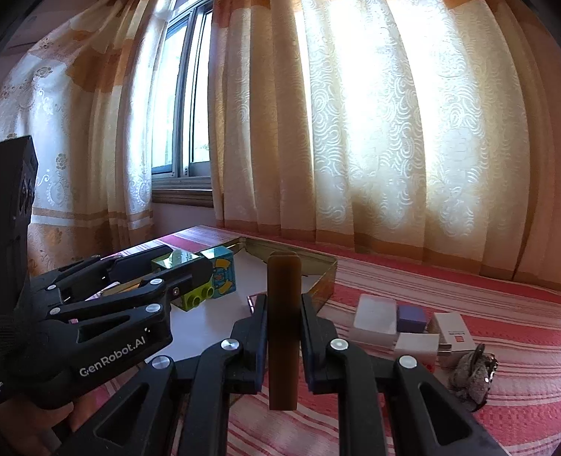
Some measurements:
Question: Using depth, how far is the spot at column 101, row 135 from the upright brown comb near column 283, row 320?
A) 1.242 m
B) 0.305 m
C) 0.615 m
Answer: A) 1.242 m

Question: Of the spot at column 455, row 242 and the upright brown comb near column 283, row 320, which sits deeper in the scene?
A) the spot at column 455, row 242
B) the upright brown comb near column 283, row 320
Answer: A) the spot at column 455, row 242

Question: Length of the straight line joining the spot at column 380, row 315 and the spot at column 436, row 191?
A) 0.977 m
B) 0.453 m
C) 0.308 m
D) 0.665 m
Answer: C) 0.308 m

Question: Can you tell me whether the spot at column 101, row 135 or the spot at column 448, row 320 is closer to the camera?
A) the spot at column 448, row 320
B) the spot at column 101, row 135
Answer: A) the spot at column 448, row 320

